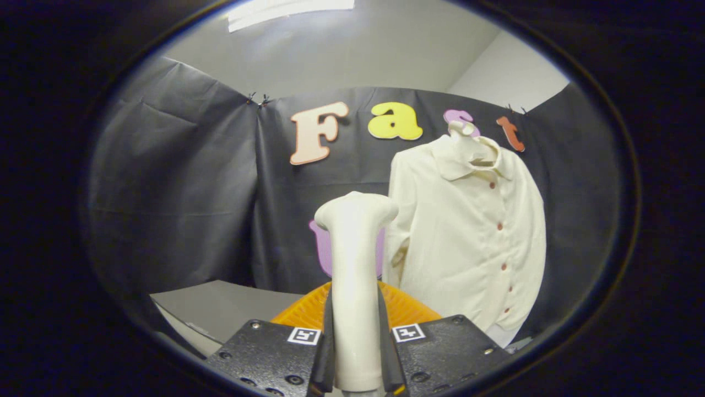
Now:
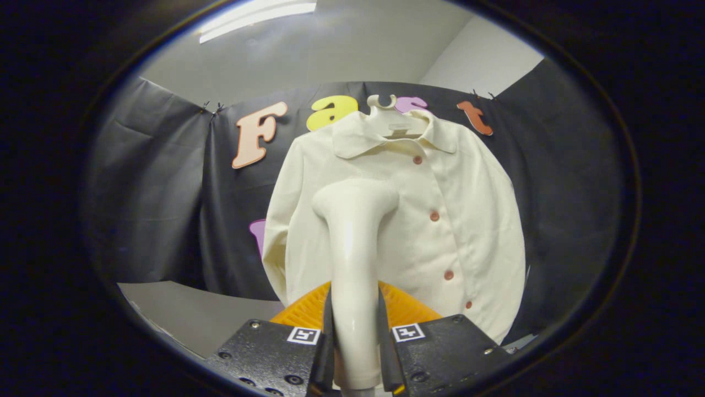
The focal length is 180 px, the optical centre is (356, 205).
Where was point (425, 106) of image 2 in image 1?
[471, 120]
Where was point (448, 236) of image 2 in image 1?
[506, 240]
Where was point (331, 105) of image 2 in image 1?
[390, 111]
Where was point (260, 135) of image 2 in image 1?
[321, 134]
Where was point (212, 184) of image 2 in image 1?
[265, 179]
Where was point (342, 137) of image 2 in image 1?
[443, 161]
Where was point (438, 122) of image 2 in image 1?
[502, 153]
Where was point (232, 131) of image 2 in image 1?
[286, 126]
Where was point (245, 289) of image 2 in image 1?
[296, 286]
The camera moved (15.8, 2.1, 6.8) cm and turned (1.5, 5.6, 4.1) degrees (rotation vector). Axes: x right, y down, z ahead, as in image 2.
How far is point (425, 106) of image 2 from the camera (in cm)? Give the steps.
In image 1: (471, 120)
Lens distortion: too large to triangulate
Depth: about 72.0 cm
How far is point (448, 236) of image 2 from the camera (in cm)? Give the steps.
In image 1: (506, 240)
Lens distortion: too large to triangulate
Depth: about 22.6 cm
